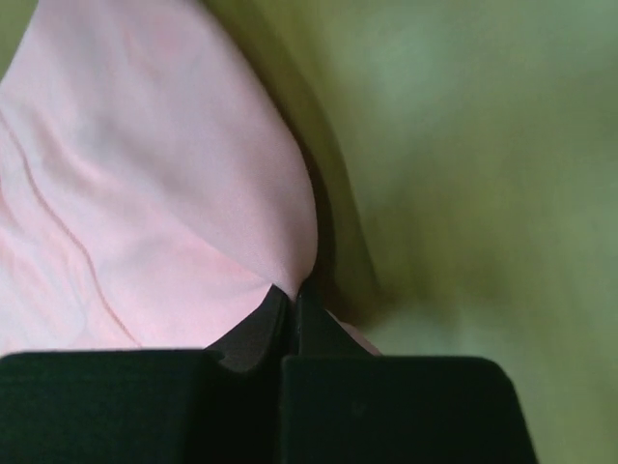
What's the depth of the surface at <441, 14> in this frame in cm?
12.7 centimeters

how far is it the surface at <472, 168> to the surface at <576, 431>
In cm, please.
10.6 centimeters

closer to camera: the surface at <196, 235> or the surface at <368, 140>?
the surface at <368, 140>

